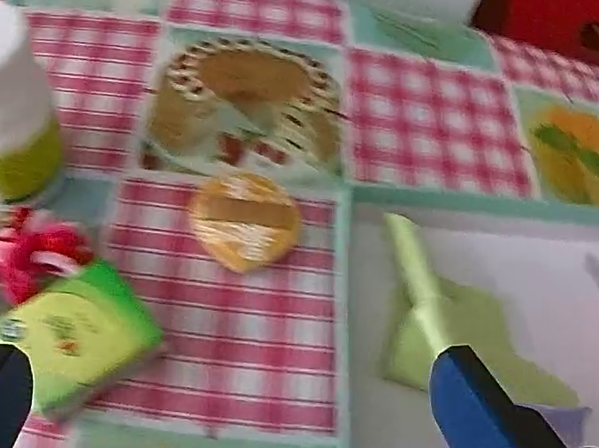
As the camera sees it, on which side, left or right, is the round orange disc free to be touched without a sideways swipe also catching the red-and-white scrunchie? Right.
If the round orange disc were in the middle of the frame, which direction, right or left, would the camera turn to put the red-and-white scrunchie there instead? Left.
